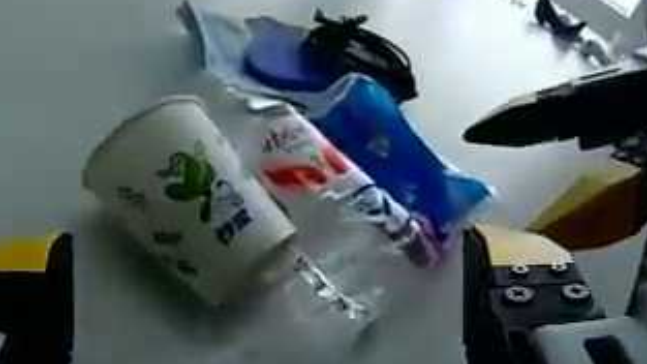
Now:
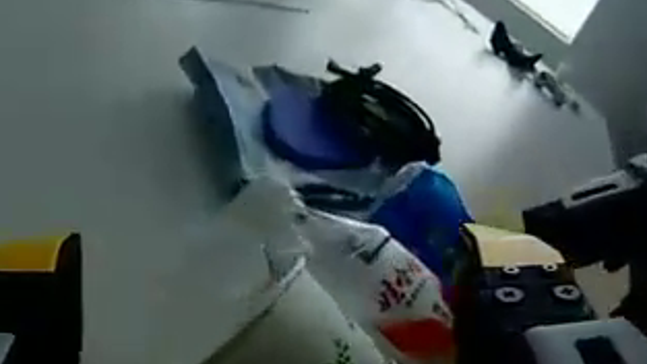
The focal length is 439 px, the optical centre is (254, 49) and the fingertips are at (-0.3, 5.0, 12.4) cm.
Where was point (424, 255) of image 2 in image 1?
[360, 158]
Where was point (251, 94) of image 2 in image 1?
[238, 37]
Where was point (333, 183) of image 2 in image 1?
[295, 99]
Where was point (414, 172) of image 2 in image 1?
[351, 80]
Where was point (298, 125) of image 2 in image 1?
[273, 56]
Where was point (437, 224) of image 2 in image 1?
[375, 131]
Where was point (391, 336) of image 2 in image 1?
[271, 174]
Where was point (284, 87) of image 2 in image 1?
[269, 32]
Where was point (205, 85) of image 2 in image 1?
[193, 29]
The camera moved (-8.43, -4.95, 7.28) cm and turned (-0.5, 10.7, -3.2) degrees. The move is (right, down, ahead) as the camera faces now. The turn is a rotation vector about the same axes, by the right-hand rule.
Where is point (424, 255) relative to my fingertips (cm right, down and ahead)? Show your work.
Match in image 1: (360, 158)
Lens distortion: too large to triangulate
Depth ≈ 22.8 cm
Right of the camera ≈ 10.2 cm
Down from the camera ≈ 12.3 cm
Offset = (right, down, depth) - fingertips = (10.2, 12.3, 22.8) - (-0.3, 5.0, 12.4) = (10.5, 7.3, 10.4) cm
Between the fingers? no
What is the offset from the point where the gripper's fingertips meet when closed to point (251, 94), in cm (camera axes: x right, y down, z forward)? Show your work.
Match in image 1: (238, 37)
Lens distortion: small
Without the rotation = (238, 37) rotated by (0.5, -10.7, 3.2) degrees = (155, 30)
Disparity in x = 155 - 251 = -96 px
Pixels from centre = 155 - 254 = -99 px
Depth = (focal length × move right - pixels from centre × move ahead) / disparity = (439 × (-8.43) - (-99) × 7.28) / (-96) = (-3700.77 - (-720.72)) / (-96) = -2980.05 / (-96) = 31.0 cm
Right of the camera = (x - centre x) × depth / focal length = (251 - 254) × 31.0 / 439 = -0.2 cm
Down from the camera = (y - centre y) × depth / focal length = (94 - 49) × 31.0 / 439 = 3.2 cm
Offset = (right, down, depth) - fingertips = (-0.2, 3.2, 31.0) - (-0.3, 5.0, 12.4) = (0.1, -1.8, 18.6) cm
Between the fingers? no
